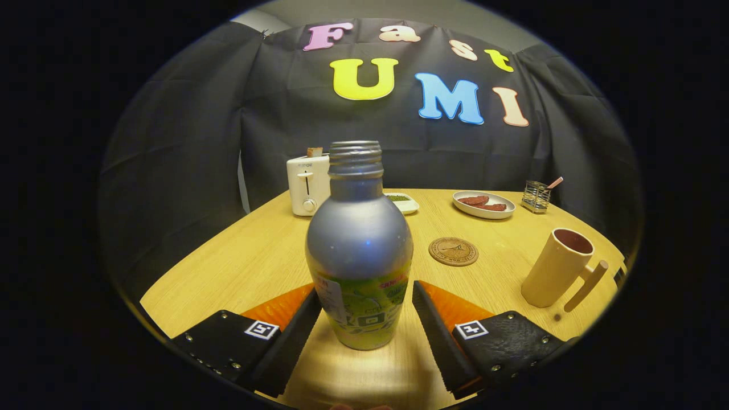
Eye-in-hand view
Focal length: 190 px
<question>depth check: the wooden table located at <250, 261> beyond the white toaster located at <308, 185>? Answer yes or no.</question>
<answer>no</answer>
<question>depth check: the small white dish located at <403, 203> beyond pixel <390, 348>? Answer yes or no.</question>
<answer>yes</answer>
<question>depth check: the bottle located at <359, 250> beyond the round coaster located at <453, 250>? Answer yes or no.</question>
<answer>no</answer>
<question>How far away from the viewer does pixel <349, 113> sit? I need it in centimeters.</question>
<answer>65 cm</answer>
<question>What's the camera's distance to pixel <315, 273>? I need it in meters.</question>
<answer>0.09 m</answer>
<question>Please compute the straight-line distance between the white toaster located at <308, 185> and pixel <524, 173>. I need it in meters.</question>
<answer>1.02 m</answer>
